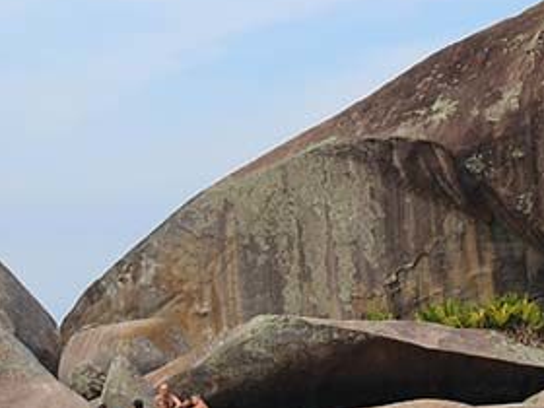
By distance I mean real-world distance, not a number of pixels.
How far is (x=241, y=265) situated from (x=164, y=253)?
5.92ft

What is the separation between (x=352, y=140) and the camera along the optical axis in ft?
104

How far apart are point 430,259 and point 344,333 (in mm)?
5042

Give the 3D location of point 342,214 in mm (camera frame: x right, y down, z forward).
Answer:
(1359, 204, 31561)

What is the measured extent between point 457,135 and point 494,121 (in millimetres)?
754

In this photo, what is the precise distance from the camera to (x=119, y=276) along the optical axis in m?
34.0

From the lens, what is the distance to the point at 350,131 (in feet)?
105

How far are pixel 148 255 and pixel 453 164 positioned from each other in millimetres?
7040

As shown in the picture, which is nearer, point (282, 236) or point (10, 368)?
point (10, 368)

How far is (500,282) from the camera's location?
30.6 meters

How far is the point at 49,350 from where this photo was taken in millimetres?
36084

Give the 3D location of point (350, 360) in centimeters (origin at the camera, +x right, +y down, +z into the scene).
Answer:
(128, 255, 2687)

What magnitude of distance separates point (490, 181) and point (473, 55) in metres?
2.76

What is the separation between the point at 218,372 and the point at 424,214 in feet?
20.3

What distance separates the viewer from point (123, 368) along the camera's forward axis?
27431 mm

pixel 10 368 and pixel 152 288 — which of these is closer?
pixel 10 368

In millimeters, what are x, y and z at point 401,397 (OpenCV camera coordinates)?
(2199, 3294, 28135)

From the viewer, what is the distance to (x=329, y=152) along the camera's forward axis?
31840 millimetres

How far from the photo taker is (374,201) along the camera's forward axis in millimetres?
31309

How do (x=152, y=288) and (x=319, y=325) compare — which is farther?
(x=152, y=288)

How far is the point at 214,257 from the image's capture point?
32.8 m
